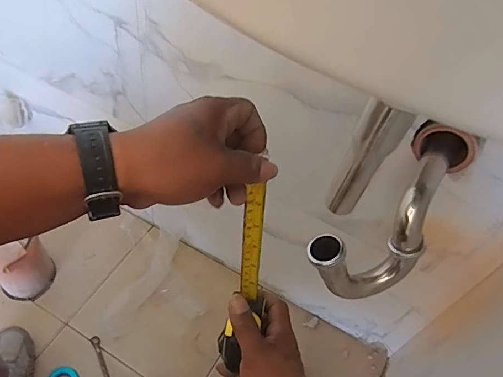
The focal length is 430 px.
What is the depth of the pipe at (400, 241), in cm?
49.7
